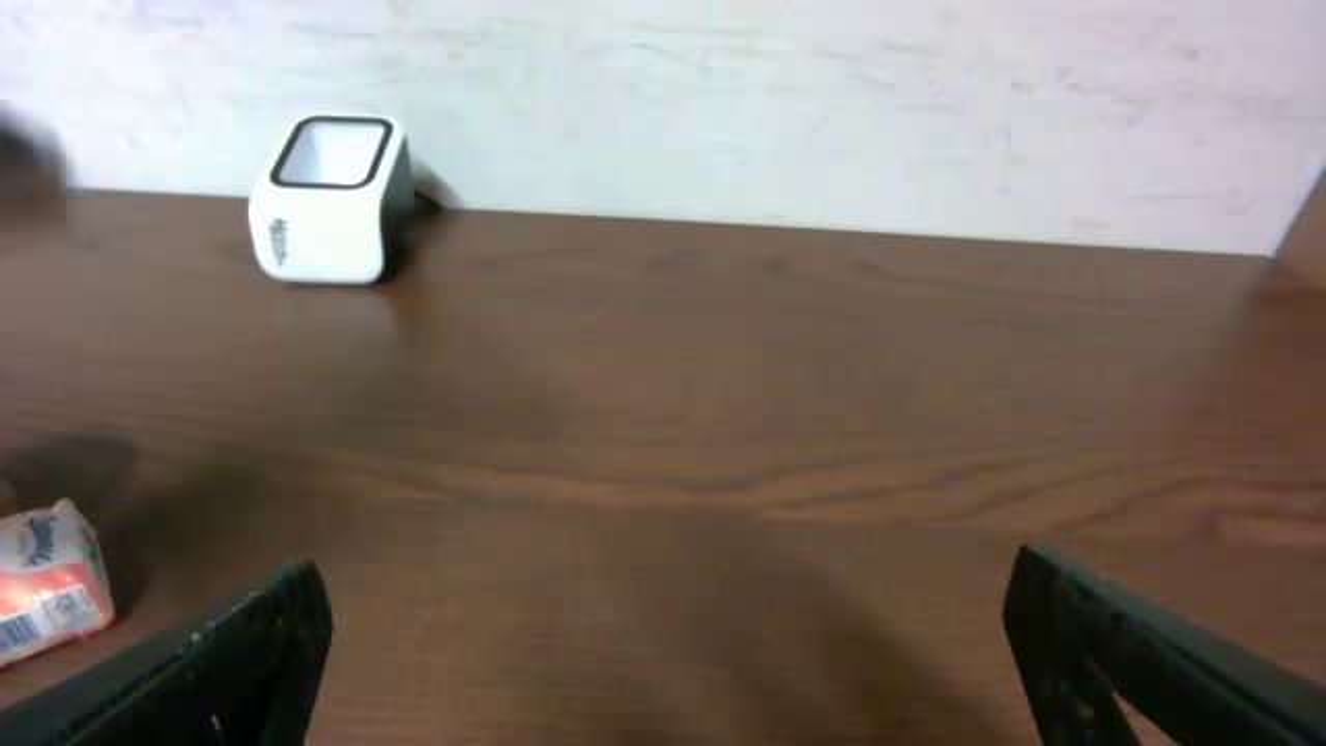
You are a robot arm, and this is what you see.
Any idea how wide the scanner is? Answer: 10.9 centimeters
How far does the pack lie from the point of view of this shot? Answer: 23.5 centimeters
